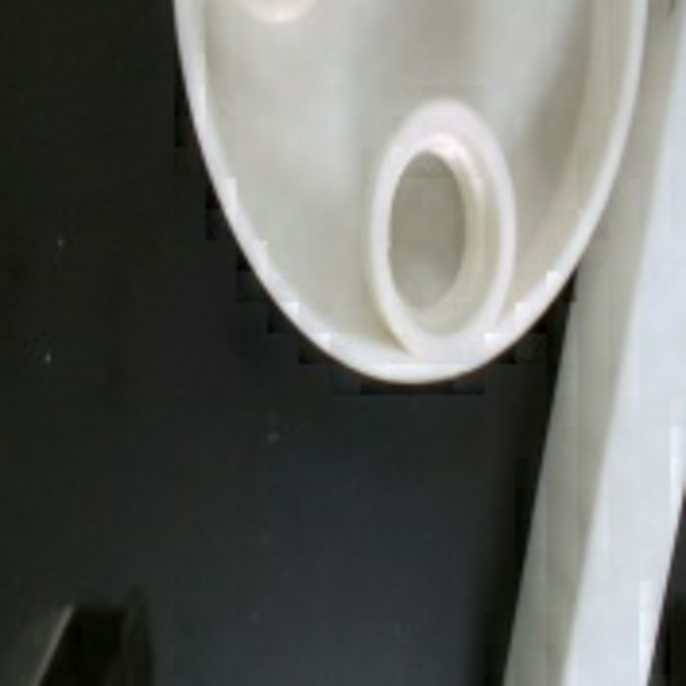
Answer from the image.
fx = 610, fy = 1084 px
Please tell me the depth of the surface at (653, 625) as seen from the camera. Answer in centimetres. Answer: 14.1
distance camera the surface at (129, 79)
Answer in centimetres. Answer: 15.2
Guess how far the surface at (393, 455) is from the lens. Answer in centimetres. Answer: 16.3
Straight-line distance, the surface at (393, 455) to the surface at (494, 478)? Answer in centimetres. Answer: 2.8
Determine whether the surface at (494, 242) is positioned farther from the camera than the surface at (494, 478). (yes/no) Answer: no
